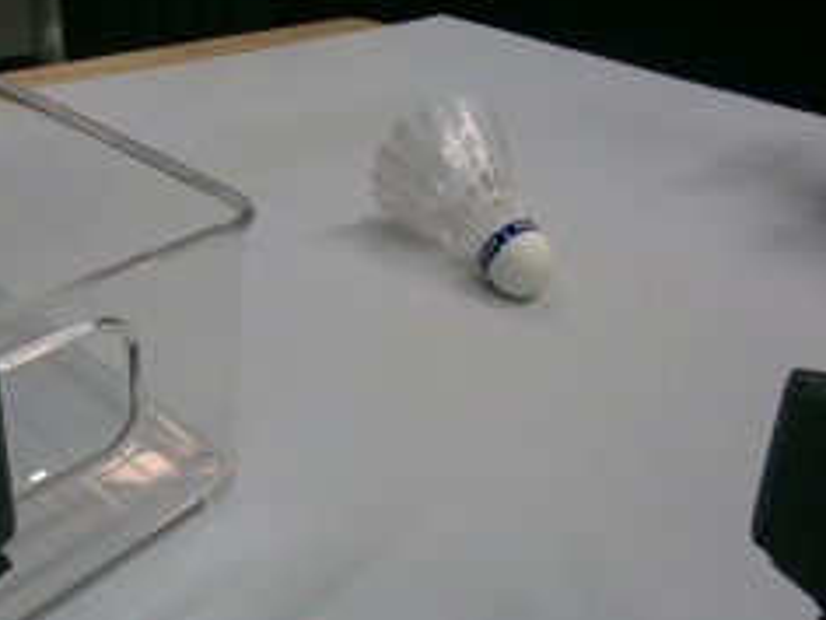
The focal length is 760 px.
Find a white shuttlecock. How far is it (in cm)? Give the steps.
Pixel: (442, 180)
Edges: (417, 113), (487, 277)
Span in the image = √((487 − 417)² + (277 − 113)²) = 178 px
Actual span ≈ 7.3 cm
Distance from the camera = focal length × actual span ÷ span in the image = 760 × 7.3 ÷ 178 = 31.2 cm
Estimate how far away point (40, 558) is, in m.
0.173
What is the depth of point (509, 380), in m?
0.253
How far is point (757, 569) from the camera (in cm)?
19.7
